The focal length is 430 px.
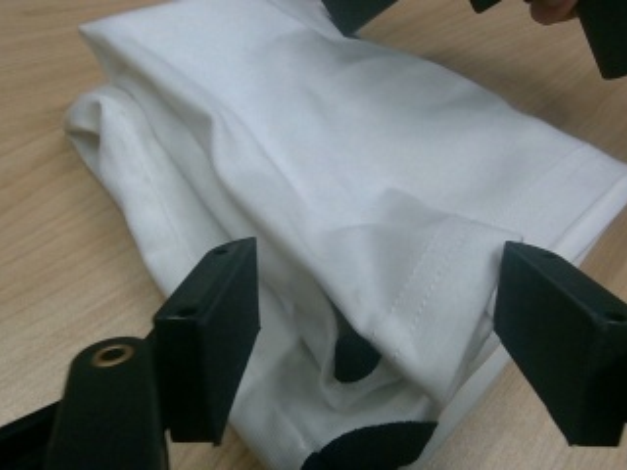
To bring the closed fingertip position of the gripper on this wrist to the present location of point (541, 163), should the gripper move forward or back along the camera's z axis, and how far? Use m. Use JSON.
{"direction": "forward", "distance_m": 0.030}

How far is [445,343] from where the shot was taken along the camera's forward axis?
0.081m

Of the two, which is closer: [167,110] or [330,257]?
[330,257]

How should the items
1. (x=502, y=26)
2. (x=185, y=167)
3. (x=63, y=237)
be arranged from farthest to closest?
1. (x=502, y=26)
2. (x=63, y=237)
3. (x=185, y=167)

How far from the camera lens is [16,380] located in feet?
0.379

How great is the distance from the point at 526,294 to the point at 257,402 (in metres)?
0.060

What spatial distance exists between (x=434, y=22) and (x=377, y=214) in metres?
0.239

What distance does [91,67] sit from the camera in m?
0.206

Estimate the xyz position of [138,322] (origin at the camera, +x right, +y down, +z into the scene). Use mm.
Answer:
(-52, 26, 129)

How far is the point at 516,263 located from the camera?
8.2 centimetres

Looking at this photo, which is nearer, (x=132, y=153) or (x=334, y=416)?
(x=334, y=416)

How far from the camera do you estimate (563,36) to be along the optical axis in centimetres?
30.8

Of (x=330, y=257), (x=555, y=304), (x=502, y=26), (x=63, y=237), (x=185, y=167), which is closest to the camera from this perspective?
(x=555, y=304)

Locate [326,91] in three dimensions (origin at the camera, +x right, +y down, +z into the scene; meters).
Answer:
(0.005, -0.056, 0.165)

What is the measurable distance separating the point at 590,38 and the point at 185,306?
21.2 centimetres

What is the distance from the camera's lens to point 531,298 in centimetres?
7.7

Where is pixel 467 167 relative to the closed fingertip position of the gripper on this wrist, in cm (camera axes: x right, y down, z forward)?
(3.5, -3.0, 2.6)

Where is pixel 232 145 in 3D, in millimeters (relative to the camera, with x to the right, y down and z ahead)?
(-21, -24, 115)

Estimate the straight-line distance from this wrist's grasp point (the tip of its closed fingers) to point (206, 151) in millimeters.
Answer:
54

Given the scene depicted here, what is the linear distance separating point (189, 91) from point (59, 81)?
10.8 centimetres

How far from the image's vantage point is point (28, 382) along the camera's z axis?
0.379 ft

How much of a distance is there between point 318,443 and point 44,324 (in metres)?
0.089

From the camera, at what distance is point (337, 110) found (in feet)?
0.516

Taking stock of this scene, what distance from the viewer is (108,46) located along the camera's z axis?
14.3 cm

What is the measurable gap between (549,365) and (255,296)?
0.057 m

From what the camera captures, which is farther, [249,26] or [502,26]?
[502,26]

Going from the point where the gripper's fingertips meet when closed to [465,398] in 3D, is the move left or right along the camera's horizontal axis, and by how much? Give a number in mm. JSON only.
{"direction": "right", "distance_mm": 29}
